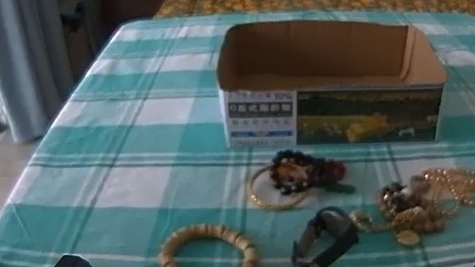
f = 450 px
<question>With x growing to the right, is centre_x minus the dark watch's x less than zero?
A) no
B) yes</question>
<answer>B)</answer>
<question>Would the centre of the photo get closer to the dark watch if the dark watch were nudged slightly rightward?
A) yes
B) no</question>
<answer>B)</answer>
